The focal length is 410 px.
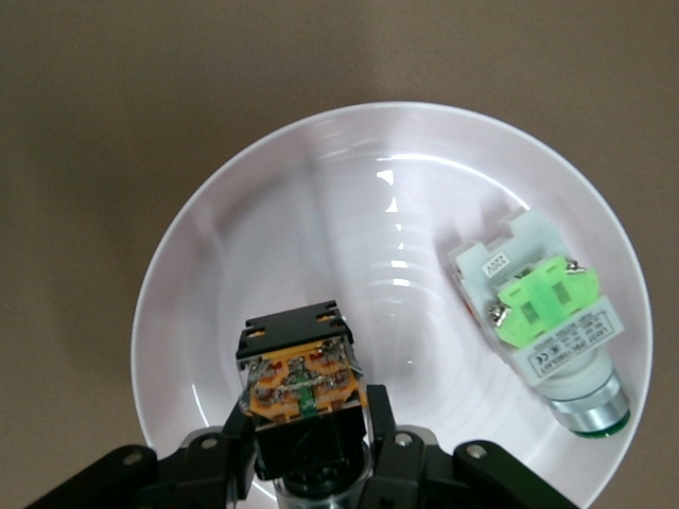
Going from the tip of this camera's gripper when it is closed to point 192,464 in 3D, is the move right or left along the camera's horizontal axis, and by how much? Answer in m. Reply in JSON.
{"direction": "left", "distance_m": 0.028}

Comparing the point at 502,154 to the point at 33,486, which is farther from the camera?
the point at 33,486

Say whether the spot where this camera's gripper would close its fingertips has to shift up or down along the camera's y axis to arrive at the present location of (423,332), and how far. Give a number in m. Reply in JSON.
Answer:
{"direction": "up", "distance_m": 0.030}

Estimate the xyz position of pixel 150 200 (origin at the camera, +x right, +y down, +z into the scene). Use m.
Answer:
(-0.070, -0.020, 0.149)

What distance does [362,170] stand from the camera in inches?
5.75

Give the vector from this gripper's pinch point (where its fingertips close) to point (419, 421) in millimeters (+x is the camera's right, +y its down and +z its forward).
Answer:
(42, 7, 2)

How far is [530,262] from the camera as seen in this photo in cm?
13.7

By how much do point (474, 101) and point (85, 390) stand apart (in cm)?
18.4

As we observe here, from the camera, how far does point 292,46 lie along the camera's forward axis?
0.142 m

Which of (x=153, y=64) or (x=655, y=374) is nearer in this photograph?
(x=153, y=64)

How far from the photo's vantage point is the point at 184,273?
0.143 meters

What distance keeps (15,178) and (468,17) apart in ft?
0.559

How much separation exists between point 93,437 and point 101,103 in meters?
0.128

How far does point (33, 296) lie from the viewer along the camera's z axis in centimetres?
15.2

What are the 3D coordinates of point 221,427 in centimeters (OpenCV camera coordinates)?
(-3.7, 5.3, 12.7)

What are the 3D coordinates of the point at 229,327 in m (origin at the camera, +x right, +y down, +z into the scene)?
(-0.042, 0.027, 0.155)

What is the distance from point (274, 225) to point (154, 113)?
5.7 centimetres

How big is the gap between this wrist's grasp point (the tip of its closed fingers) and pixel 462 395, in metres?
0.059

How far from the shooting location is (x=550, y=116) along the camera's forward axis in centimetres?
15.0

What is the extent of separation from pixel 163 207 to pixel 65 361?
0.072 m

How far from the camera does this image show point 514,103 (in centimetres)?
14.9

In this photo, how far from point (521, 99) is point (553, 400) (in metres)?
0.109

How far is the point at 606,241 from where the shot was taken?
0.142 m

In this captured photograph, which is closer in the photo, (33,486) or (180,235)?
(180,235)

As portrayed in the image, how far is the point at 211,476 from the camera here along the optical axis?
0.313 feet
